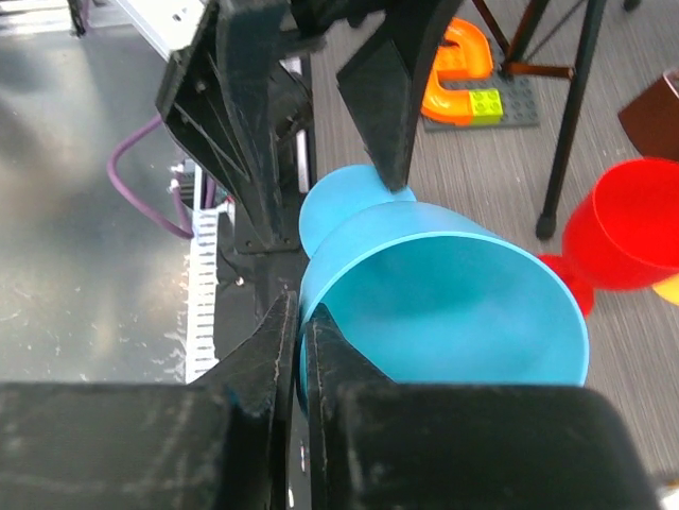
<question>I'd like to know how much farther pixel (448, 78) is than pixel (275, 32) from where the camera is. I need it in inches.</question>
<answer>15.3 inches</answer>
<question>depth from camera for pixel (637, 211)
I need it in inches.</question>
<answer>14.3 inches</answer>
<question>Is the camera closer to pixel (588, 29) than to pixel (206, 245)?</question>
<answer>yes</answer>
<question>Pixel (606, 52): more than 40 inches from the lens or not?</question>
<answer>no</answer>
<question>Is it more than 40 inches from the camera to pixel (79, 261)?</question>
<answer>no</answer>
